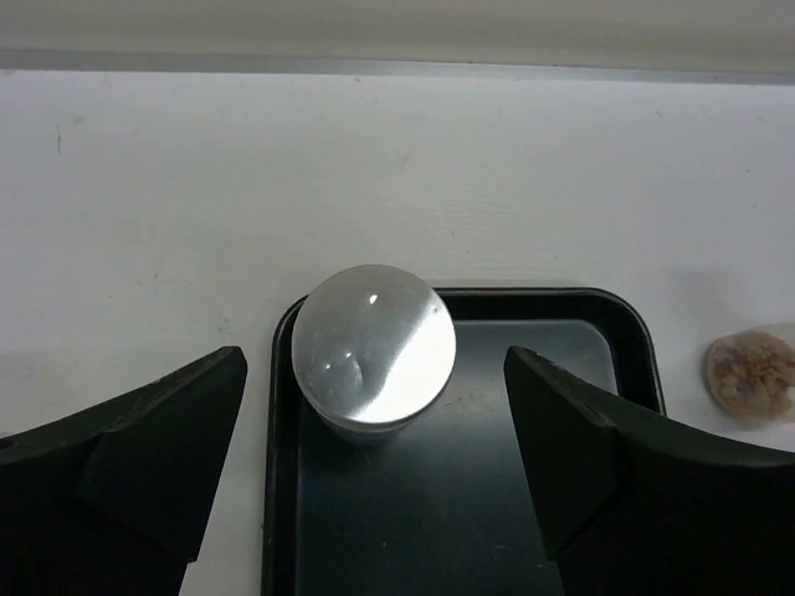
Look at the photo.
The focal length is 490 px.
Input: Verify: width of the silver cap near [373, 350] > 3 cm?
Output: Yes
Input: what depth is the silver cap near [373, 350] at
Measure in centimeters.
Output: Approx. 16.6 cm
